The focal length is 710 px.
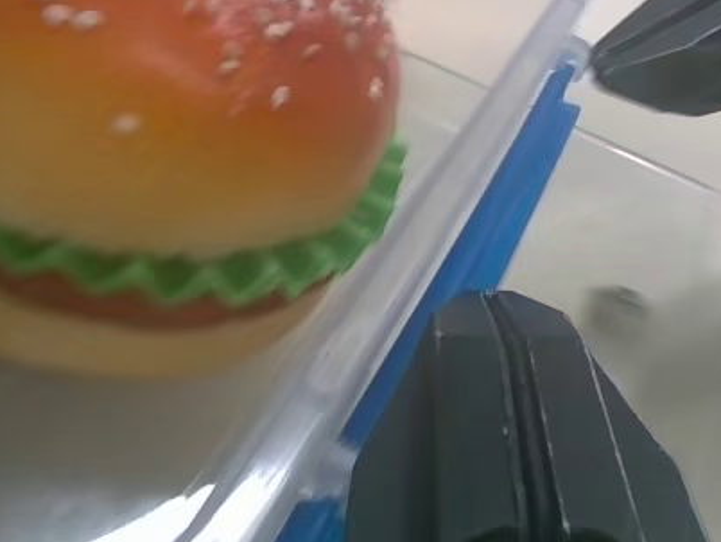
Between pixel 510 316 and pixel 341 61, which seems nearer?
pixel 510 316

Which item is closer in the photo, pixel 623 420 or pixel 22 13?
pixel 623 420

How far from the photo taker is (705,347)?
0.200 meters

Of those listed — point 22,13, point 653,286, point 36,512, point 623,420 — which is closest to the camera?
point 623,420

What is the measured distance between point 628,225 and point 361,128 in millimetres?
138

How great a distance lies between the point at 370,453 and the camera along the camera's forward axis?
6.7 cm

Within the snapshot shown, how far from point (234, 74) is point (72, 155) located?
2.7cm

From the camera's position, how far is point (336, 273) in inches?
5.64

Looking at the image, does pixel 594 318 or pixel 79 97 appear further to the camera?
pixel 594 318

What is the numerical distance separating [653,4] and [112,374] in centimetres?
14.0

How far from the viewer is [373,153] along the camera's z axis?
0.432 feet

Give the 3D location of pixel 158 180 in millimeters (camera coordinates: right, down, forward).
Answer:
(-30, -14, 111)

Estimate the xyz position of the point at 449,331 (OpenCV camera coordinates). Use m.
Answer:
(0.010, 0.007, 0.077)

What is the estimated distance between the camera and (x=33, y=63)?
106 millimetres

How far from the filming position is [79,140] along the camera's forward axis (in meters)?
0.109

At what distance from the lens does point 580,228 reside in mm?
224

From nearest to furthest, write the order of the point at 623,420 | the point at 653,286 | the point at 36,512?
the point at 623,420 < the point at 36,512 < the point at 653,286

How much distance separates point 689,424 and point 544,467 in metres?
0.144

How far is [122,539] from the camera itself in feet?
0.475

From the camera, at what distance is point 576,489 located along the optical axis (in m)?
0.058

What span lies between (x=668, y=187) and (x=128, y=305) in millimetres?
195

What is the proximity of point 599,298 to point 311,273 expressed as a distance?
10.7 cm

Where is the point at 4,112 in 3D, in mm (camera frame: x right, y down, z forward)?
(-51, -23, 108)
